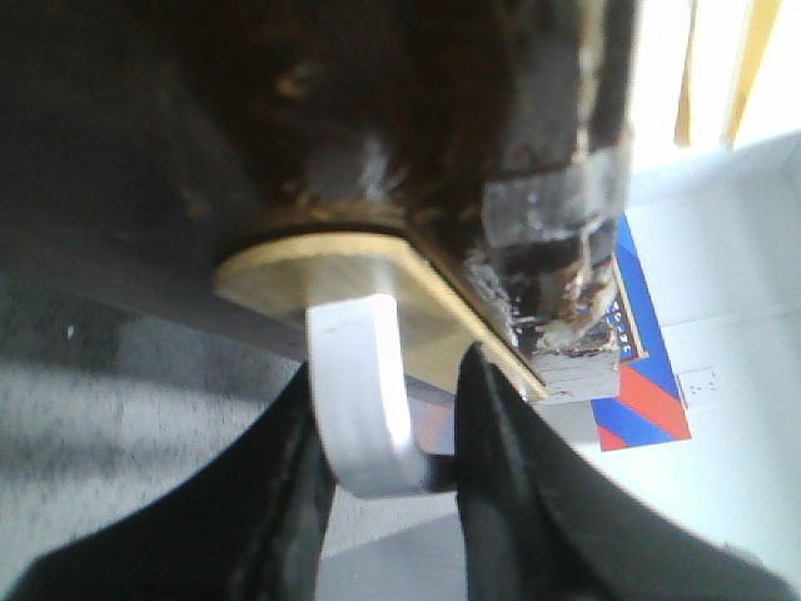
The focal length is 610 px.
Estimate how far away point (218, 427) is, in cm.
29.7
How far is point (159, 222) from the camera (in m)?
0.076
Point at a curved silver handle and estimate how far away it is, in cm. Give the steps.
Pixel: (356, 377)
Edges: (336, 301), (397, 496)
Apparent size = √((397 - 336)² + (496 - 301)²) = 204 px
True size ≈ 3.1 cm
Distance = focal length × true size / apparent size = 610 × 3.1 / 204 = 9.3 cm
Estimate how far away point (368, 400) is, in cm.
8.8
